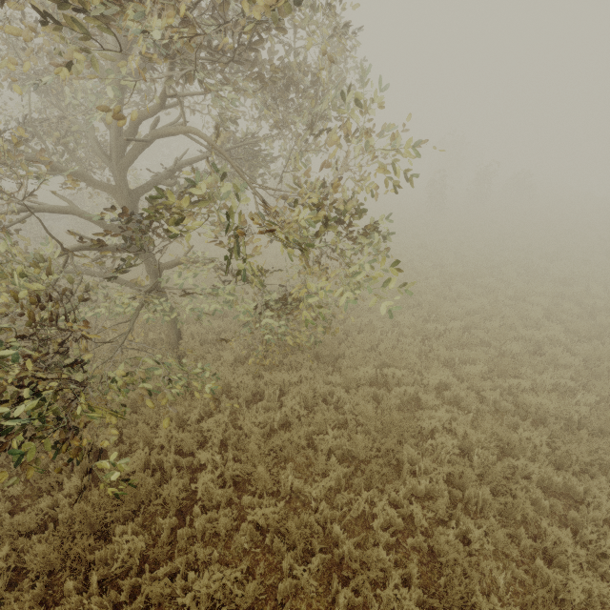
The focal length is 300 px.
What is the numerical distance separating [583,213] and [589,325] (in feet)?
72.3

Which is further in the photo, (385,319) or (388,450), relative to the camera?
(385,319)

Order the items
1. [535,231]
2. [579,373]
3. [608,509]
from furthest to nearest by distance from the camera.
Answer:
[535,231] → [579,373] → [608,509]

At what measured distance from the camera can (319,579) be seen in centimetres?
448

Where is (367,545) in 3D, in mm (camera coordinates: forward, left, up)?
(4863, -995, -3837)

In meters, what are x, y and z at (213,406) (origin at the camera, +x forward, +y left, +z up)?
(4.96, 1.49, -1.65)

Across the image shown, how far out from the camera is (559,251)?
55.4 feet

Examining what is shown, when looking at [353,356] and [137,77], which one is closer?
[137,77]

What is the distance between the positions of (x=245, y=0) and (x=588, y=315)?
14305mm

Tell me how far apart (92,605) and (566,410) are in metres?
9.19

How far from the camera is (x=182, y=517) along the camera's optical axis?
17.1 feet

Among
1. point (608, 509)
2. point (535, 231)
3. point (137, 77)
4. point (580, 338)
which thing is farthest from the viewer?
point (535, 231)

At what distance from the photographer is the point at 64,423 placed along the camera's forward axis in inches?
153

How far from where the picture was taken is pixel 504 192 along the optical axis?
31672 millimetres

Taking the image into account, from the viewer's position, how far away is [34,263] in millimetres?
3197

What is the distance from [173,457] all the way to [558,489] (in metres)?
7.19

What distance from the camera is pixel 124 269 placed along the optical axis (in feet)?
16.6

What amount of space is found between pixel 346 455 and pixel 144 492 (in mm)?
3773

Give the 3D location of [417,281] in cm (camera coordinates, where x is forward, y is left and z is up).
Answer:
(1370, -507, 105)

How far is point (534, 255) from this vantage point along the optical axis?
1633 centimetres

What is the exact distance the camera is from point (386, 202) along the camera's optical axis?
94.2 ft
